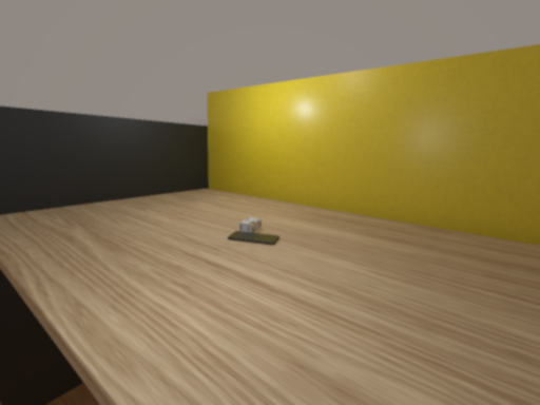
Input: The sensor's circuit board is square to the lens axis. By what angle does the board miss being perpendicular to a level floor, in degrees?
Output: 11
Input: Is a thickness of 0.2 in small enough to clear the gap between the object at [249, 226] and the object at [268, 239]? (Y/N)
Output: Y
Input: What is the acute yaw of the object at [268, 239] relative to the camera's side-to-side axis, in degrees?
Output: 16
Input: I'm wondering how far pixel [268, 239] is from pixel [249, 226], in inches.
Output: 4.2
